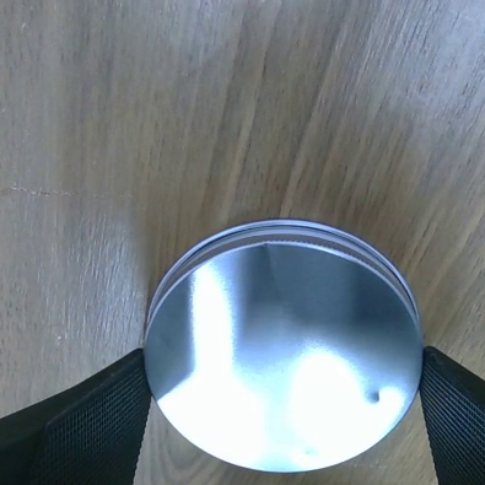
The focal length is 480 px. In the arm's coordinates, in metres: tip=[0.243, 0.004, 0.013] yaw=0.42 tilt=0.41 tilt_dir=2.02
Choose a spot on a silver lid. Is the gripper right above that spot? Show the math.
Silver lid: pixel (285, 340)
Where the gripper would land: (284, 360)
Gap right in the image ≈ 0.001 m
Gap up in the image ≈ 0.015 m
Image right, in the arm's axes = (cos(yaw), sin(yaw)) = (cos(0.42), sin(0.42)) = (0.913, 0.408)
Image up, in the arm's axes = (-sin(yaw), cos(yaw)) = (-0.408, 0.913)
Move = gap right × image right + gap up × image up = 0.001 × (0.913, 0.408) + 0.015 × (-0.408, 0.913) = (-0.005, 0.014) m
New position = tip + move = (0.243, 0.004) + (-0.005, 0.014) = (0.238, 0.018) m
Distance to move = √((-0.005)² + 0.014²) = 0.015 m
Lined up (within 0.02 m)? 0.015 < 0.02, so yes
